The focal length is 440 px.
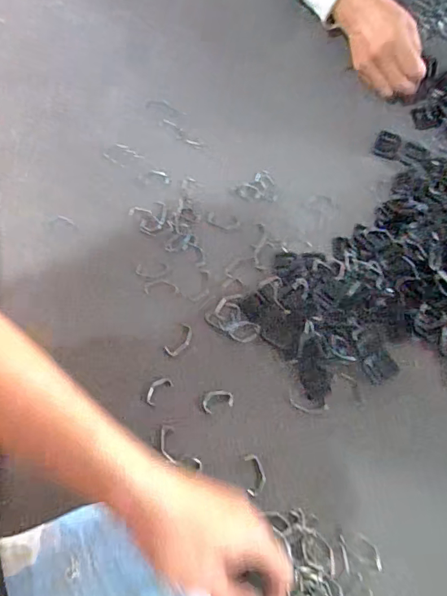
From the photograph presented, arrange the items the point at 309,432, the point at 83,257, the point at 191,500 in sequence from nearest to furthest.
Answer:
the point at 191,500
the point at 309,432
the point at 83,257

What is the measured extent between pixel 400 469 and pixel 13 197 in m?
0.520

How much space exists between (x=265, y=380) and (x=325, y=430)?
0.079m

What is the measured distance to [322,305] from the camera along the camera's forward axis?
19.19 inches

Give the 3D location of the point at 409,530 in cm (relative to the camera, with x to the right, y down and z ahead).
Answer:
(18.0, 22.5, 43.1)

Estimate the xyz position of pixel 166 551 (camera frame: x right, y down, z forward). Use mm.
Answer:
(-32, 141, 247)

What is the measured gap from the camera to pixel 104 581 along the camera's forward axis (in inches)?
14.96

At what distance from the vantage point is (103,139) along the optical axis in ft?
1.872

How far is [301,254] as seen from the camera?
0.514 m

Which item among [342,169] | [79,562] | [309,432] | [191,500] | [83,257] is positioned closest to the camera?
[191,500]

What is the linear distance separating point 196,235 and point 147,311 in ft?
0.348

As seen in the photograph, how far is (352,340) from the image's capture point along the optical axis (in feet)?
1.576

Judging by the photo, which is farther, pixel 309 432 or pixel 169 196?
pixel 169 196

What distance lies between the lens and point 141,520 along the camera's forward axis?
0.819 ft

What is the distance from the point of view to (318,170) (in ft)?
1.891

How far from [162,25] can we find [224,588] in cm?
67.8

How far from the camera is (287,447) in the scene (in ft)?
1.485

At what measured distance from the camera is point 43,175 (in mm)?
541

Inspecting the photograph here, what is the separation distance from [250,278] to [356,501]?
0.831ft

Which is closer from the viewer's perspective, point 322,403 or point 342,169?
point 322,403

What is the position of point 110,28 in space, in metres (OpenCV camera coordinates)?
(-0.163, -0.391, 0.644)

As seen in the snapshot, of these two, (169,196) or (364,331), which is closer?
(364,331)

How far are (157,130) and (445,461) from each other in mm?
504
